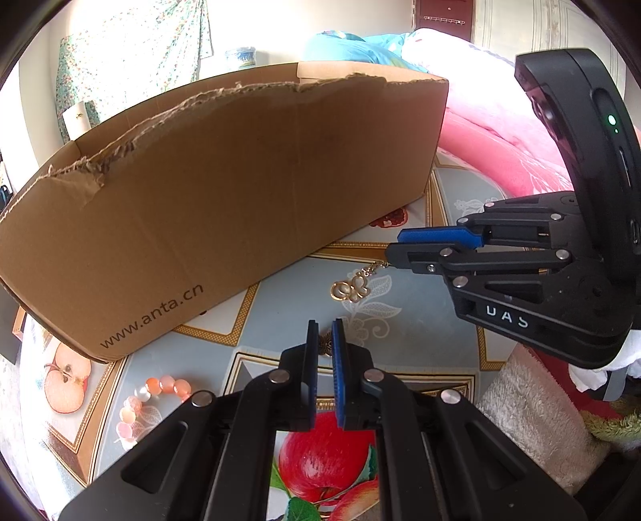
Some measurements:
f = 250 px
The photo places point (399,214) at a depth of 19.9 cm.
Looking at point (202,227) and point (206,293), the one further back is point (206,293).
Point (404,389) has a depth from the camera of 6.9 cm.
Measured from the camera, point (194,345) is 12.4 cm away.
The distance of point (404,389) from point (311,255) is about 11.4 cm.
Subtracting the depth of point (294,308) from that of point (311,255) gives 2.6 cm.
